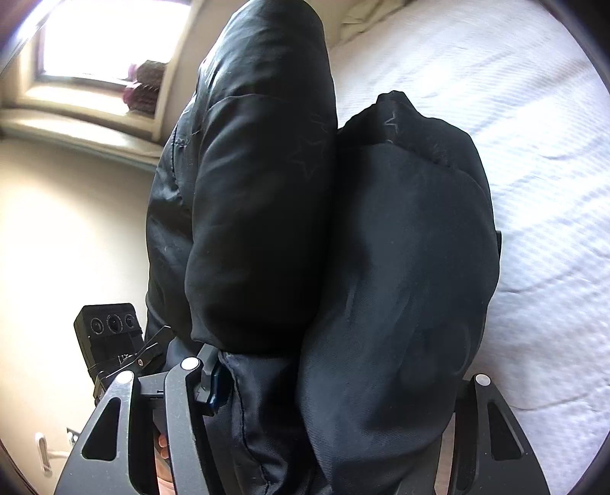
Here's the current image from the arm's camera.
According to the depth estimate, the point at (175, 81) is 684 mm from the camera.
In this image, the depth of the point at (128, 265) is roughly 996 mm.
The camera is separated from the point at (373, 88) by 231 mm.
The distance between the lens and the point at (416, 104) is 163 mm.
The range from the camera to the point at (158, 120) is 869 mm.
